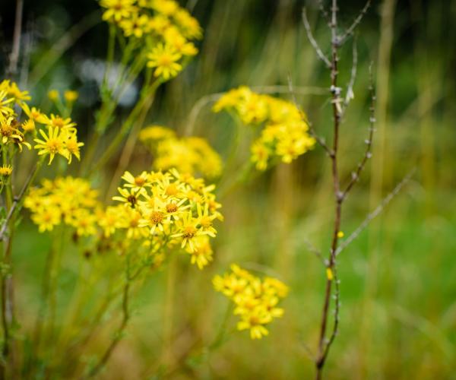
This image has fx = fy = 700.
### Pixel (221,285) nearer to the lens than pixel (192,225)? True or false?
false

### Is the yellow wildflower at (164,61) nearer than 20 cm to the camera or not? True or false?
false

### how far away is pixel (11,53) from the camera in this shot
47.9 cm

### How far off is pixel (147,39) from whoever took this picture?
45.6 cm

